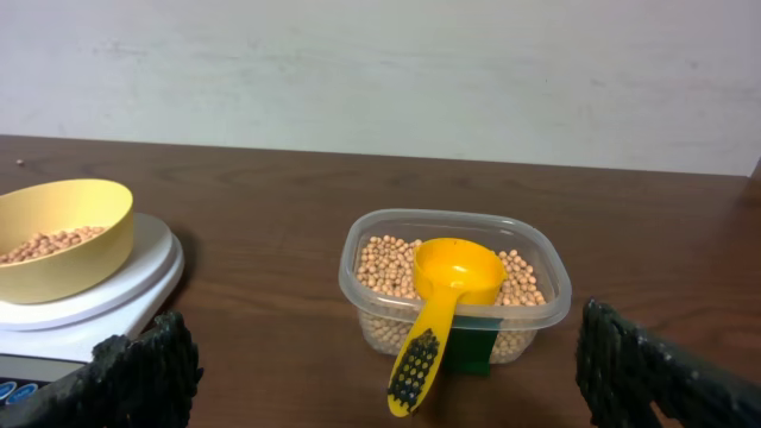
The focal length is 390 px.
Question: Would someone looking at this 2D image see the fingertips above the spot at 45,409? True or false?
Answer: True.

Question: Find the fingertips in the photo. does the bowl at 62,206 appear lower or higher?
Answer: Higher.

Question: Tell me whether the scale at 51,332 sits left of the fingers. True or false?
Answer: True.

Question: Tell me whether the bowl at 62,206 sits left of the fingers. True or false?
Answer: True.

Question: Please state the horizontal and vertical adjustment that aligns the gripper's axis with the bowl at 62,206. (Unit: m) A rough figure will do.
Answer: Left by 0.27 meters, down by 0.06 meters.

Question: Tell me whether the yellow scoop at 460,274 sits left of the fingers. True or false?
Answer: False.

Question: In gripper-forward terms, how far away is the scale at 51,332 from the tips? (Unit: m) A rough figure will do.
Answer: 0.14 meters.

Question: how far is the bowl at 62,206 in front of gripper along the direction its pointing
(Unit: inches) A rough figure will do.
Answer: 9 inches.

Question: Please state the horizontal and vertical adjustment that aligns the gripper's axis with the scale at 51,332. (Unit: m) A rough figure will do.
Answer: Left by 0.23 meters, down by 0.12 meters.

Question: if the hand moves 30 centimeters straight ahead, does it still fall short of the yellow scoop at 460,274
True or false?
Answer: False.

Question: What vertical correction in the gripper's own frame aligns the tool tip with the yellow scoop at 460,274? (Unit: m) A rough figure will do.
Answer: Down by 0.09 meters.

